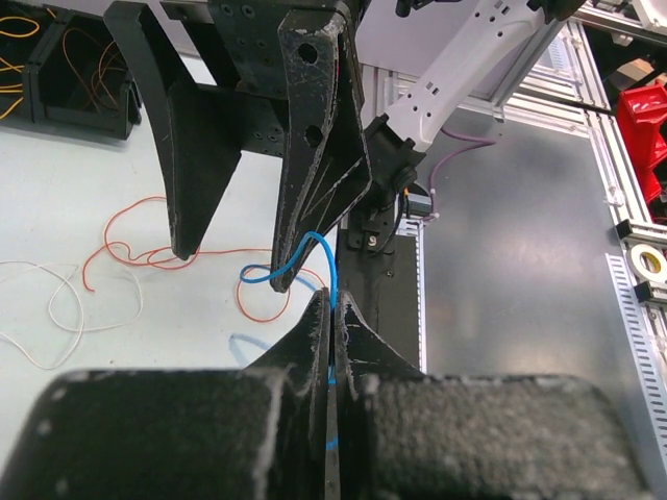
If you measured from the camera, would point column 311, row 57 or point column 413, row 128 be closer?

Point column 311, row 57 sits closer.

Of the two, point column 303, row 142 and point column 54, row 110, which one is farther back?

The farther one is point column 54, row 110.

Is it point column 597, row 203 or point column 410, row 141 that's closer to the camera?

Point column 410, row 141 is nearer.

